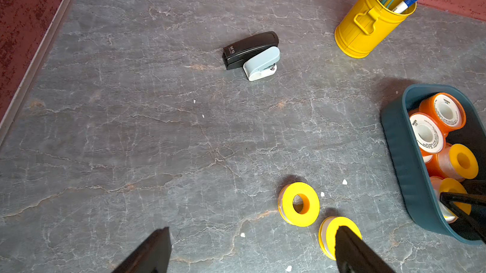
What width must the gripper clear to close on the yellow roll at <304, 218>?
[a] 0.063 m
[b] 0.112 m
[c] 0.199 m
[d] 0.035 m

[a]

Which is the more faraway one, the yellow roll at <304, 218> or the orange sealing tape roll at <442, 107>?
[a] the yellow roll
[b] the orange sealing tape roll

[b]

